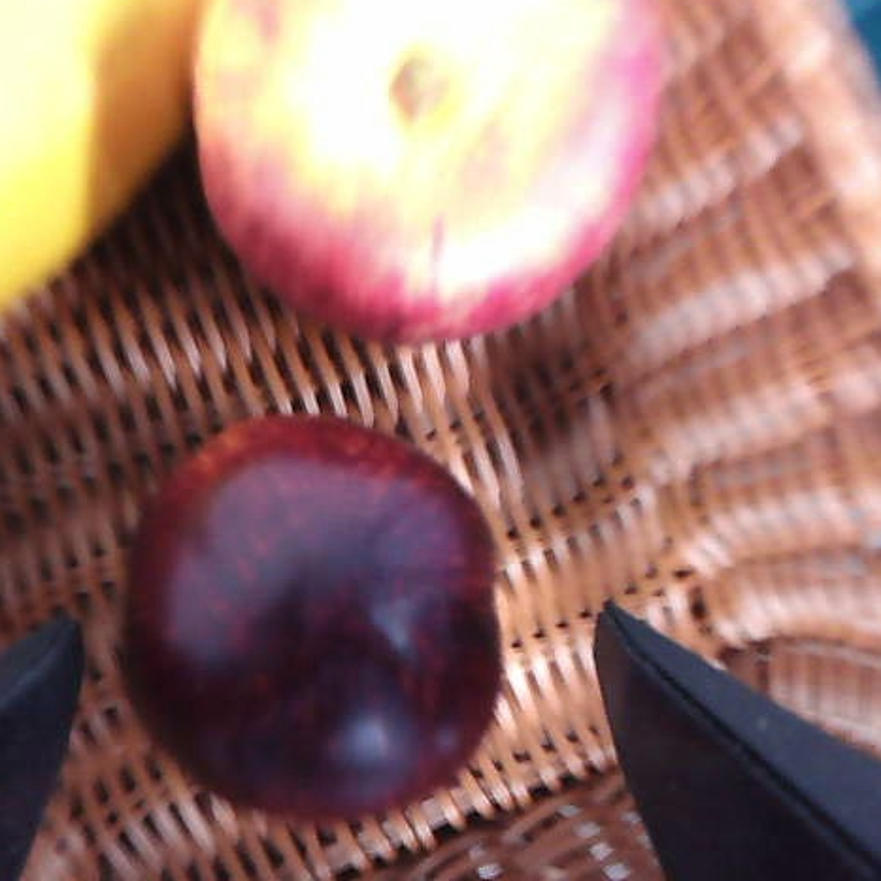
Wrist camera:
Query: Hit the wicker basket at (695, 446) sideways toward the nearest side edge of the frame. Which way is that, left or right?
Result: right
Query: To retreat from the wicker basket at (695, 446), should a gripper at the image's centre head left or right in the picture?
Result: left
